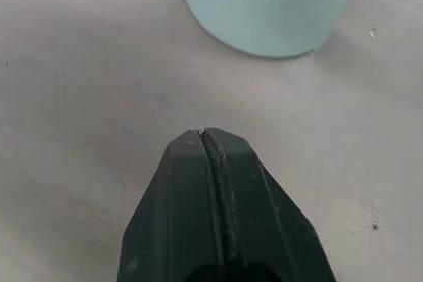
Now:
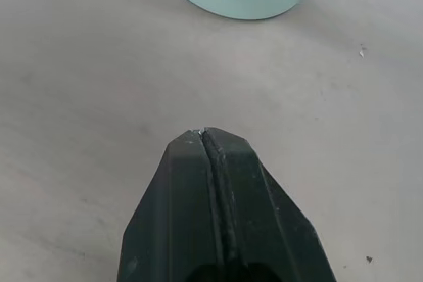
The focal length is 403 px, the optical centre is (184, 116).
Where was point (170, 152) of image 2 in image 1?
on the gripper
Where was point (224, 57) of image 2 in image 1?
[247, 96]
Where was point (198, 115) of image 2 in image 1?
hidden
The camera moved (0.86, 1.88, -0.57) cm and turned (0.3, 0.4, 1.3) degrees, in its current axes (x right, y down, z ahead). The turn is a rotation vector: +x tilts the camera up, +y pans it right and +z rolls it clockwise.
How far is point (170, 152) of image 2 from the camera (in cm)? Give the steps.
Match in image 1: it moves with the camera, so can't triangulate
Estimated depth ≈ 8.0 cm
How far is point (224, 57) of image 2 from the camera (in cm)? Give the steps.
Match in image 1: (247, 96)
Lens distortion: small
With the camera's turn undone = (247, 96) rotated by (-0.3, -0.4, -1.3) degrees = (244, 97)
Parallax in y = 97 - 57 = 40 px
Pixels from centre = 97 - 116 = -19 px
Depth = (focal length * move down - pixels from centre * move ahead) / parallax = (403 * 1.88 - (-19) * (-0.57)) / 40 = (757.64 - 10.83) / 40 = 746.81 / 40 = 18.7 cm
